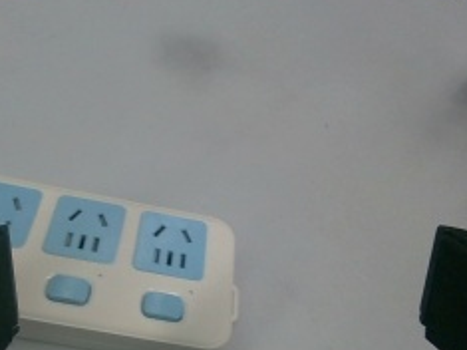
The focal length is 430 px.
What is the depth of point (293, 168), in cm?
29.7
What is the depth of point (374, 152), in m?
0.322
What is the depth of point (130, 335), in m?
0.182
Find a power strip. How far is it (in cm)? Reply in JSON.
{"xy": [124, 263], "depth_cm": 20.0}
